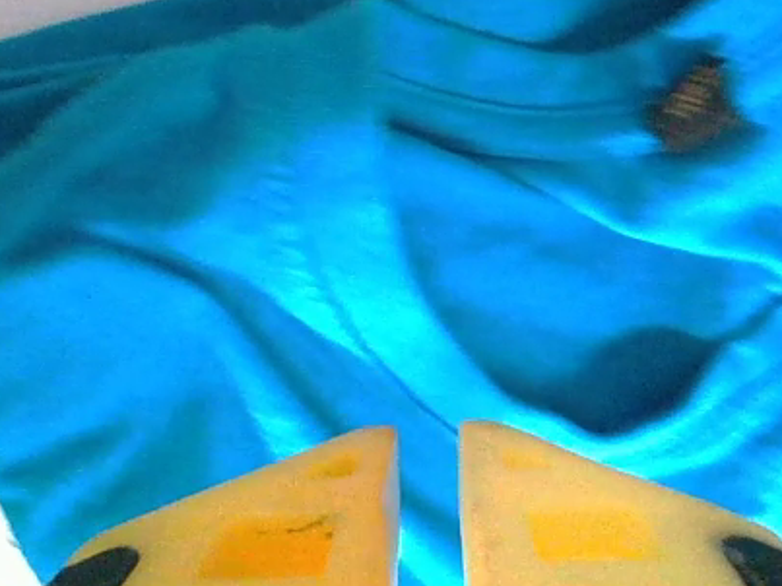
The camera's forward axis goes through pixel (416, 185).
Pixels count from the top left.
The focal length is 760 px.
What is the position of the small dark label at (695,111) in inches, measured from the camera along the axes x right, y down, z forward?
(2.1, -0.6, 5.7)

